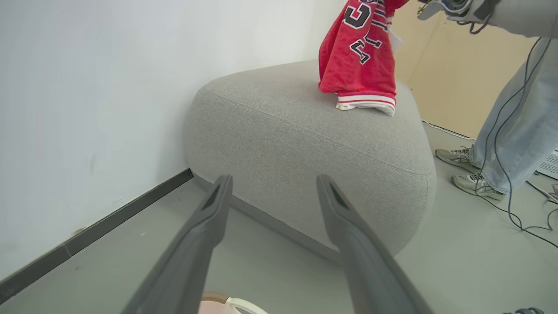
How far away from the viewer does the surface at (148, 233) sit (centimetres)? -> 49.2 cm
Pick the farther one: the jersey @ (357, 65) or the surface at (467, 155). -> The surface at (467, 155)
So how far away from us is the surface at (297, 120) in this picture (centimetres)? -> 39.6 cm
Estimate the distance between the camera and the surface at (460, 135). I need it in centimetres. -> 162.8 cm
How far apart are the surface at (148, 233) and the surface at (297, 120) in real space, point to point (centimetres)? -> 43.5 cm
